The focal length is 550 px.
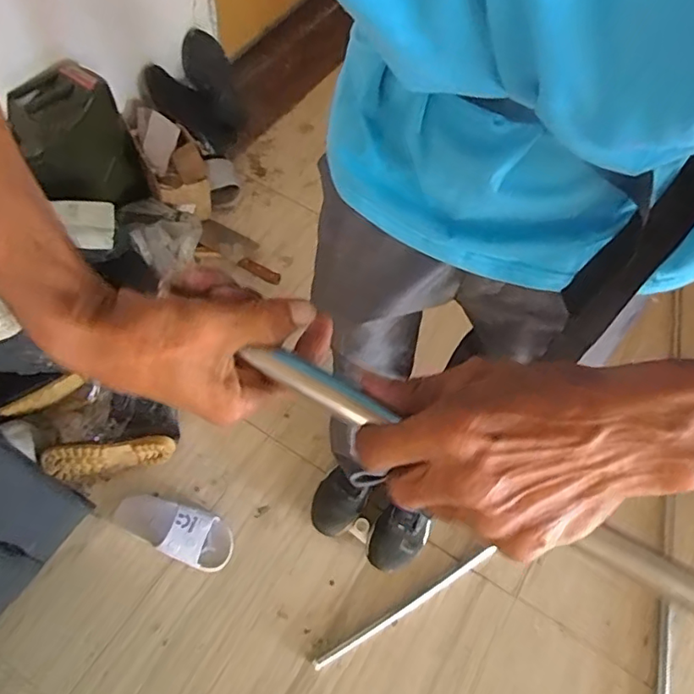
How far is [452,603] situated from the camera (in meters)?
1.058

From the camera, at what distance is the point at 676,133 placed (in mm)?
230

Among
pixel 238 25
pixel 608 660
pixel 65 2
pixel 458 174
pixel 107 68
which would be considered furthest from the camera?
pixel 238 25

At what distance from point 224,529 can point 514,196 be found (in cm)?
90.3

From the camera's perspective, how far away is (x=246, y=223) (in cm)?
163.9

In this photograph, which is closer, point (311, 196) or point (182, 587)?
point (182, 587)

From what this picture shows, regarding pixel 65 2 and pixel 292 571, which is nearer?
pixel 292 571

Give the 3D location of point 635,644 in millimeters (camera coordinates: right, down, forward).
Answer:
(540, 558, 1035)

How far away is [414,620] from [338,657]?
154mm

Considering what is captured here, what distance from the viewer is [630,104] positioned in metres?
0.231

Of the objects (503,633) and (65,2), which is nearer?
(503,633)

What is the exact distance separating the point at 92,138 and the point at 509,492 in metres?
1.277

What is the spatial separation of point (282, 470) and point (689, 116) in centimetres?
104.6

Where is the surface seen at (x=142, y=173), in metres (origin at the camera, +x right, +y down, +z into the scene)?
(-0.508, -0.433, 1.374)

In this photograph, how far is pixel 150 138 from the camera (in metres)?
1.415

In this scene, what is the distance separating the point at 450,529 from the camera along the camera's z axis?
110.7cm

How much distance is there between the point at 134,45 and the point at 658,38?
1490 millimetres

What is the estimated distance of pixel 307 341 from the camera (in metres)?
0.326

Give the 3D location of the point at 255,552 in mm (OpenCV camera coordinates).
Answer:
(-181, 405, 1090)

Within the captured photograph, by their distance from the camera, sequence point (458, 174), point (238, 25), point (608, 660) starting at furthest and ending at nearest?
point (238, 25) → point (608, 660) → point (458, 174)

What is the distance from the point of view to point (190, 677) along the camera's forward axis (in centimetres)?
97.6

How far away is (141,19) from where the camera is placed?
1.373 metres

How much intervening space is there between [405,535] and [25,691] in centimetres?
70.2
